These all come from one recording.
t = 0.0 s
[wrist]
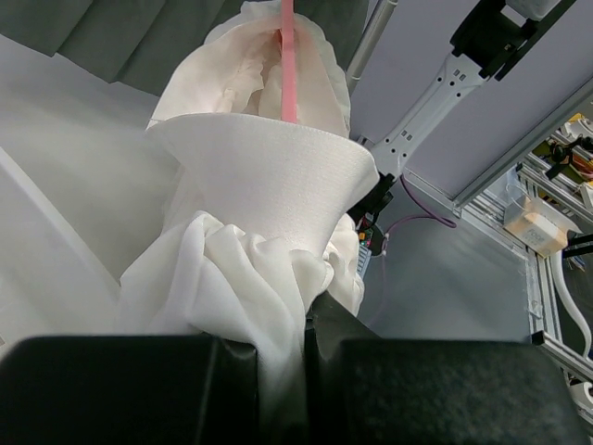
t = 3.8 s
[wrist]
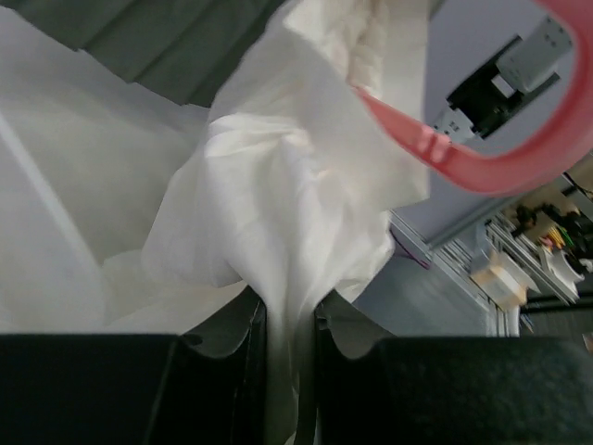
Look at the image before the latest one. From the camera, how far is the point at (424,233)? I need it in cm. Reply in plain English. The point at (424,233) appears at a camera distance of 79.0cm.
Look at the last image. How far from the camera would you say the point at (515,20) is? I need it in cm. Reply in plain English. The distance from the camera to the point at (515,20) is 65.2cm.
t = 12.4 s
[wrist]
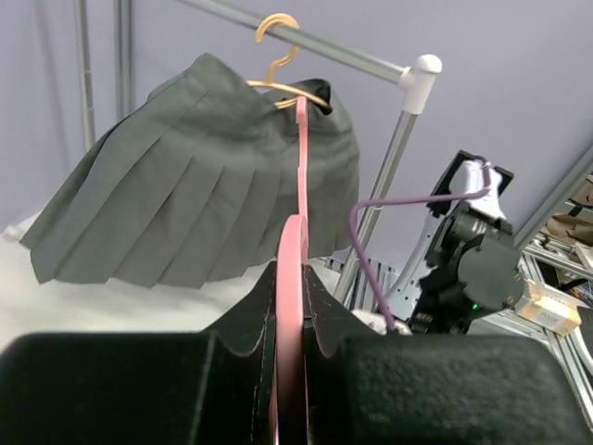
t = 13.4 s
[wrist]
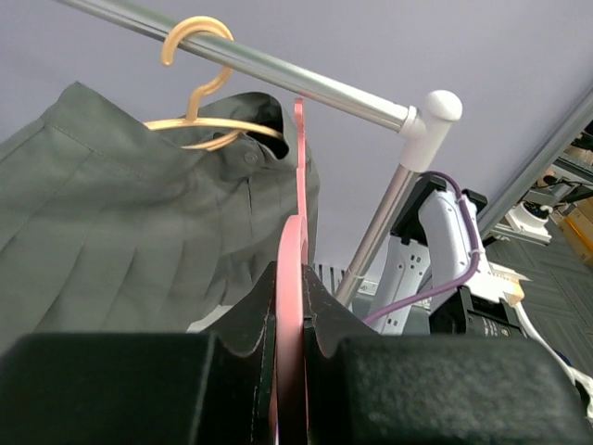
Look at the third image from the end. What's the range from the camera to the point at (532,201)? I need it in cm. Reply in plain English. The range from the camera to the point at (532,201) is 124.8cm.
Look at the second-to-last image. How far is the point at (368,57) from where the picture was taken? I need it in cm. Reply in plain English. The point at (368,57) appears at a camera distance of 43.3cm.
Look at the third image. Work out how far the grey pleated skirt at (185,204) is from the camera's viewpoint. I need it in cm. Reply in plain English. The grey pleated skirt at (185,204) has a depth from the camera of 53.1cm.
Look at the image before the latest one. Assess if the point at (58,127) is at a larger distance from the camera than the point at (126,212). Yes.
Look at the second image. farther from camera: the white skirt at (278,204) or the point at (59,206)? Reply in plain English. Of the two, the white skirt at (278,204) and the point at (59,206), the farther is the point at (59,206).
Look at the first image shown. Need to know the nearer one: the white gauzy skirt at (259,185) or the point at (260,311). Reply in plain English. Looking at the white gauzy skirt at (259,185) and the point at (260,311), what sits nearer the lens is the point at (260,311).
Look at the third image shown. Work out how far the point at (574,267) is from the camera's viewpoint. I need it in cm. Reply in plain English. The distance between the lens and the point at (574,267) is 125.6cm.
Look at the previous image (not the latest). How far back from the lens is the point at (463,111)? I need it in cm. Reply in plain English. Seen from the camera, the point at (463,111) lies at a depth of 73.6cm.
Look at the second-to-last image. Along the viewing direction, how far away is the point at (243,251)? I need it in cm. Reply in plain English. The depth of the point at (243,251) is 66.6cm.
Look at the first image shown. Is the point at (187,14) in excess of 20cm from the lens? Yes.
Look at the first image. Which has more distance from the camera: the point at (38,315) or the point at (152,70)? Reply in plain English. From the camera's viewpoint, the farther of the point at (152,70) and the point at (38,315) is the point at (152,70).
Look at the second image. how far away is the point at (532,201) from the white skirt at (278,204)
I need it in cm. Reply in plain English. The Euclidean distance from the white skirt at (278,204) to the point at (532,201) measures 139.6cm.
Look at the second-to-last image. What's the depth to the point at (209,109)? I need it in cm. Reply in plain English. The estimated depth of the point at (209,109) from the camera is 47.5cm.
